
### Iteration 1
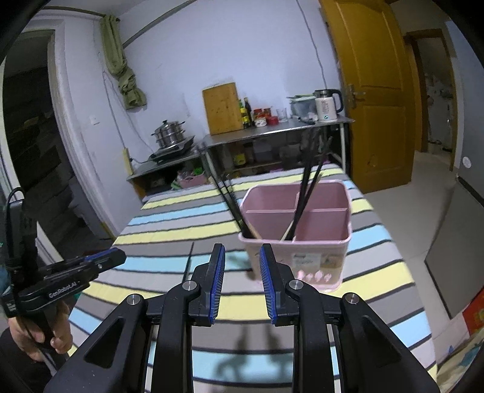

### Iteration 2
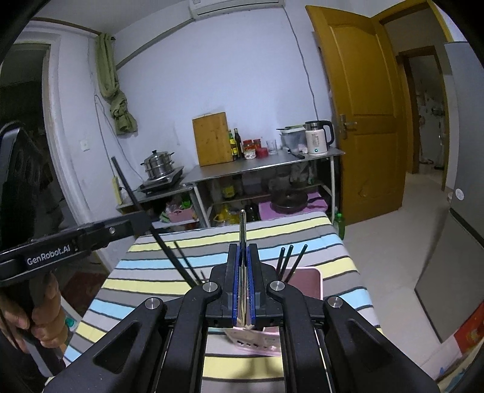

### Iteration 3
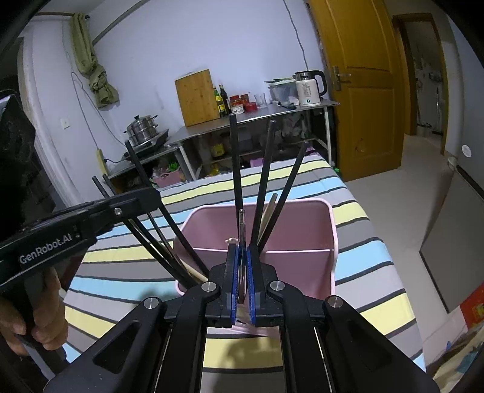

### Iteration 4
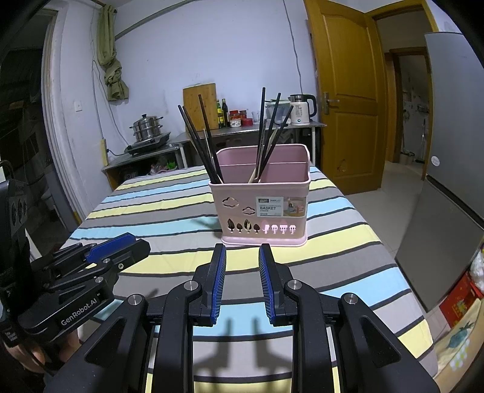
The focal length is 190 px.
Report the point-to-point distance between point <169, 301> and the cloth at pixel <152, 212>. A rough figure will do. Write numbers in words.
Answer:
Forty-two centimetres.
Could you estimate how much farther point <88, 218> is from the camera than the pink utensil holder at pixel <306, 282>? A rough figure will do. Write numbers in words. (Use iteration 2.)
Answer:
Seventy-nine centimetres.
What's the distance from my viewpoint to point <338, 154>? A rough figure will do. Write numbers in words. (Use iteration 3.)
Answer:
One hundred thirty-one centimetres.
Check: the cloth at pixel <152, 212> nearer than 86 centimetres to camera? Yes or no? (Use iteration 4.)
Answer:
Yes.
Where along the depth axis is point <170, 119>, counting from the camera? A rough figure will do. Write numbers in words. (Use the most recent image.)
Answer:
One hundred fifty-seven centimetres.
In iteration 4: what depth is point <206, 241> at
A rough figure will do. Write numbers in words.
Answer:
Thirty-two centimetres.
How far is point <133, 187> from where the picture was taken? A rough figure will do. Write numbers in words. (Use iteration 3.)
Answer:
One hundred thirty-nine centimetres.
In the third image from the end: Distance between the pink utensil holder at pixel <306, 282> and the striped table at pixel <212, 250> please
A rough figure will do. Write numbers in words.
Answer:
Thirty-six centimetres.
